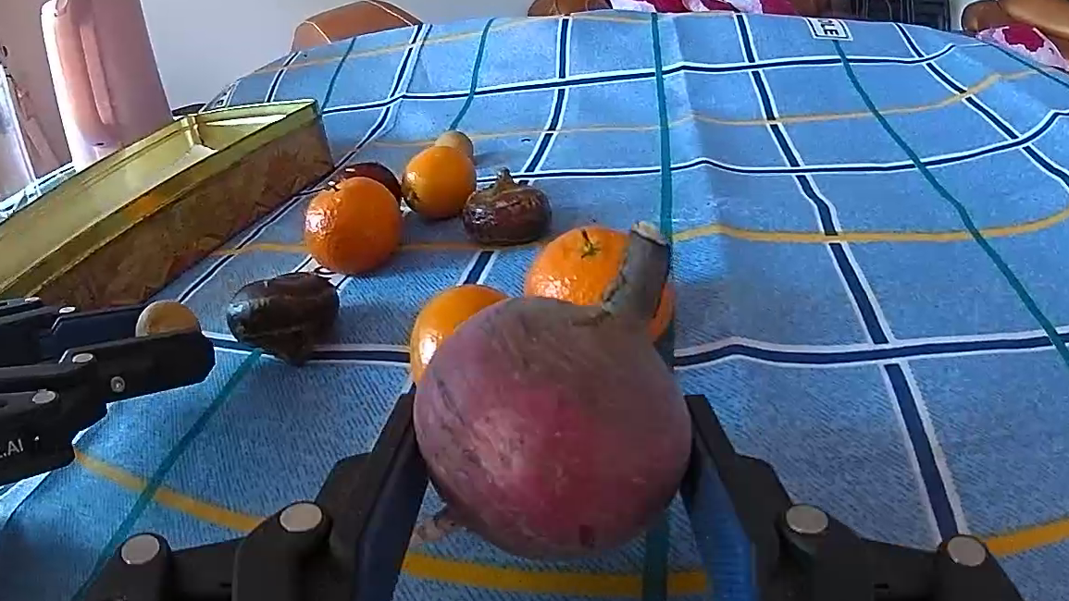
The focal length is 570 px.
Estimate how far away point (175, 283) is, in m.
0.267
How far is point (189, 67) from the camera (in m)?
2.094
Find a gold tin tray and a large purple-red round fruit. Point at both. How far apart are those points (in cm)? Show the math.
Gold tin tray: at (128, 223), depth ~ 24.1 cm
Large purple-red round fruit: at (550, 415), depth ~ 8.5 cm
Offset across the image ~ 22.7 cm
Depth offset = 24.1 - 8.5 = 15.6 cm
Straight-line distance = sqrt(offset across the image**2 + depth offset**2) = sqrt(22.7**2 + 15.6**2) = 27.5 cm
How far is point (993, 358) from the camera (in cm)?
14.9
